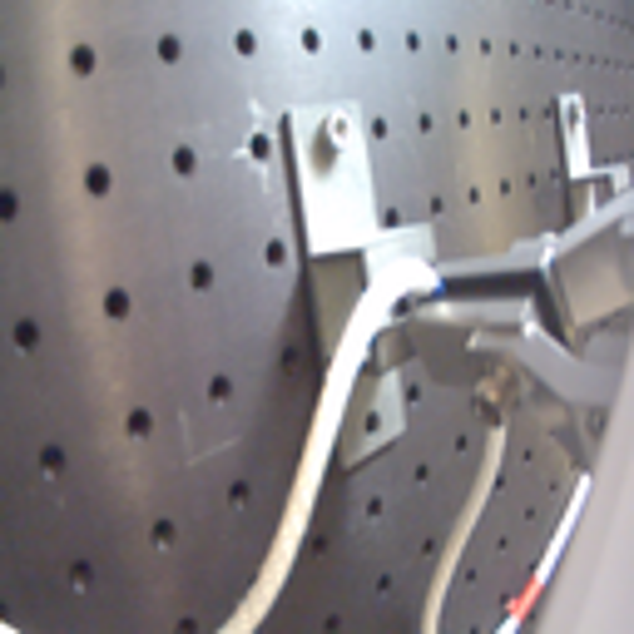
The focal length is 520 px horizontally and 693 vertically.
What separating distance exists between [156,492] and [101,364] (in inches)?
1.19

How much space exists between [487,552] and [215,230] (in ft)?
0.542

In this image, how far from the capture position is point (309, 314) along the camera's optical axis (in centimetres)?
16.2

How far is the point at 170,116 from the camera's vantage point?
0.438 feet

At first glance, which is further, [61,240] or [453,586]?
[453,586]

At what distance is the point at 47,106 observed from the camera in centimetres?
11.4

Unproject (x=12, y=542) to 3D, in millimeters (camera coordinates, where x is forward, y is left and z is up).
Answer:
(110, 77, -41)

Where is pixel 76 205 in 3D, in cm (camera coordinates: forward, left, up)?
(12.0, 6.1, 2.2)

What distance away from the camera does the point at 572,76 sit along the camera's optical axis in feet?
0.876

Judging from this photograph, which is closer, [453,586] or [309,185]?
[309,185]

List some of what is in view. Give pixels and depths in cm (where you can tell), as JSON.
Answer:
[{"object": "cable", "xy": [334, 423]}, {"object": "fixture", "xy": [329, 180], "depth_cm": 16.1}]

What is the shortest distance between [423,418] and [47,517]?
0.133 metres

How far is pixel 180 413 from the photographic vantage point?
13.7 centimetres

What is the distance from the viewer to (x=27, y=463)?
0.370ft

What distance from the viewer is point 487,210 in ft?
0.704

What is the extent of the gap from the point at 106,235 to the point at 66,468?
0.046m

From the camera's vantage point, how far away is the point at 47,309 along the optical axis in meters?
0.116

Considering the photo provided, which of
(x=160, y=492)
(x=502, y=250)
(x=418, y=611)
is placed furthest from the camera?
(x=502, y=250)
